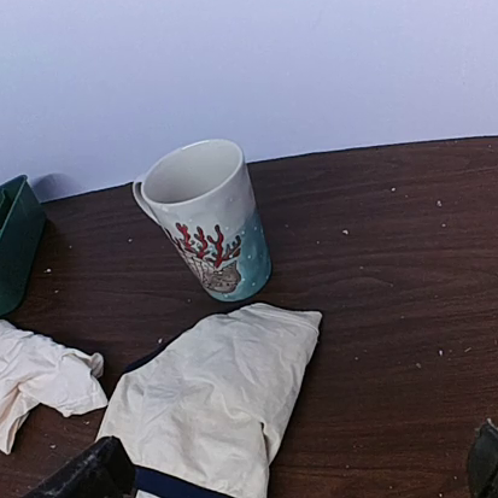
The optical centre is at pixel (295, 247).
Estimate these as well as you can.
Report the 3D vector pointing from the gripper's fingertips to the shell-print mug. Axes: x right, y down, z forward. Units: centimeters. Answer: [-5.4, -5.2, 25.9]
